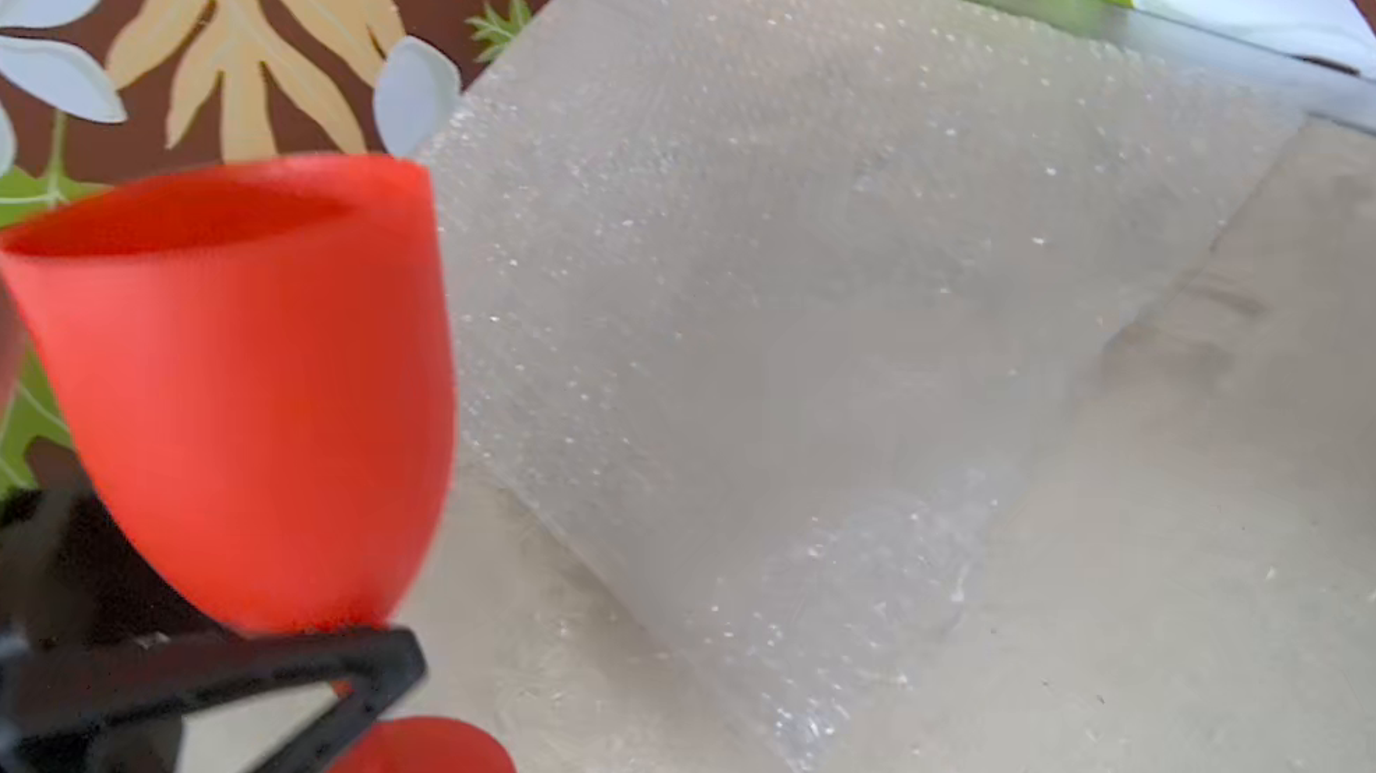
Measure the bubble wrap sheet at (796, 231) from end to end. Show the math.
Real size ≈ 30.6 cm
Edges: (573, 551), (958, 0)
Apparent size = √((958 - 573)² + (551 - 0)²) = 672 px
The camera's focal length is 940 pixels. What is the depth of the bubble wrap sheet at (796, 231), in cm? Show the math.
Distance = focal length · real size / apparent size = 940 · 30.6 / 672 = 42.8 cm
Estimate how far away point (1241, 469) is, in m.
0.313
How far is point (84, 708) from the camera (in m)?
0.181
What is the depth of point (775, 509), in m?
0.374
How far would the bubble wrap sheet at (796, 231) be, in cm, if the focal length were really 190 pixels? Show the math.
Distance = focal length · real size / apparent size = 190 · 30.6 / 672 = 8.7 cm
